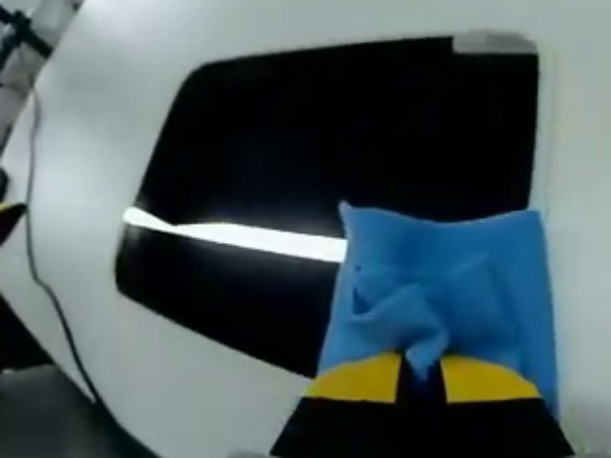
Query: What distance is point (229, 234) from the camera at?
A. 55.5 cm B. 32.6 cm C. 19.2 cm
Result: C. 19.2 cm
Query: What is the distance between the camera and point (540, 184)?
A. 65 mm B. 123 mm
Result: B. 123 mm
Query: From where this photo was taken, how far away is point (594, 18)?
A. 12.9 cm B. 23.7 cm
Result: A. 12.9 cm
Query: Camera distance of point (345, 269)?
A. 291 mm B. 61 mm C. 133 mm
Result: C. 133 mm
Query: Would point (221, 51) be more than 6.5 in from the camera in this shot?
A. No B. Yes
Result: B. Yes
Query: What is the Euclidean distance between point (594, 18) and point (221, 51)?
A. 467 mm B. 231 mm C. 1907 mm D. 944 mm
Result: B. 231 mm
